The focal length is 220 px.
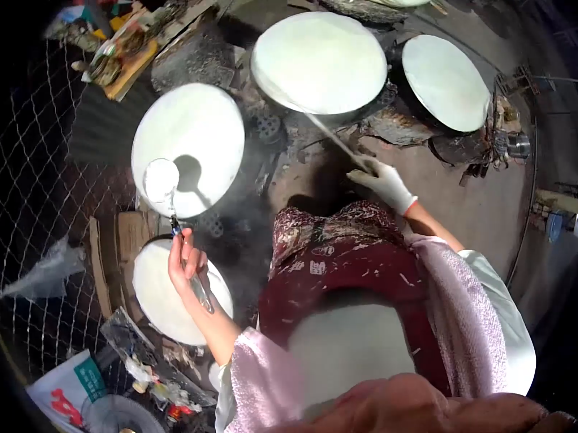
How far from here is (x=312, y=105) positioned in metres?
0.521

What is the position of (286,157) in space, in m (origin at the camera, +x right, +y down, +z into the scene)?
(-0.022, -0.352, 1.291)

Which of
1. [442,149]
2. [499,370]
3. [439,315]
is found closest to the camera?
[499,370]

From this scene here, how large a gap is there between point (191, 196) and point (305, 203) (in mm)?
885

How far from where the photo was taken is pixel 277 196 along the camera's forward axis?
4.405 ft

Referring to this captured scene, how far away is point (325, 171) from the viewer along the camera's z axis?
129.6 centimetres

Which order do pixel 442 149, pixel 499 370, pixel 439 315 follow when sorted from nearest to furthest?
pixel 499 370, pixel 439 315, pixel 442 149

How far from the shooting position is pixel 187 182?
555mm

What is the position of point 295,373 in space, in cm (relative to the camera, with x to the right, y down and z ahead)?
(0.1, 15.1, 17.6)

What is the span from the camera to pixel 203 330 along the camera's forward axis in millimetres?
360

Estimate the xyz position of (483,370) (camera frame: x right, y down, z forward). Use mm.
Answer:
(146, 120, 88)

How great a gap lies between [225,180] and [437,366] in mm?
569

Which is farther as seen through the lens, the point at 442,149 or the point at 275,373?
the point at 442,149

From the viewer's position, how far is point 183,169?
0.549 meters

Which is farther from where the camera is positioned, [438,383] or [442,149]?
[442,149]

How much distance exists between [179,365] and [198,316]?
84.1 centimetres

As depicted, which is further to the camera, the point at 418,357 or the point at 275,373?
the point at 275,373

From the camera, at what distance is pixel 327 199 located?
50.92 inches

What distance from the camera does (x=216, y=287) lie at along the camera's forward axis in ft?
1.952

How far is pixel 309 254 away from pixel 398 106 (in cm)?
67.8

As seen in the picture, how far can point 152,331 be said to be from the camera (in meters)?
0.764

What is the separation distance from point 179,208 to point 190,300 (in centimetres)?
30.5

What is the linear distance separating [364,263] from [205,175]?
1.504ft
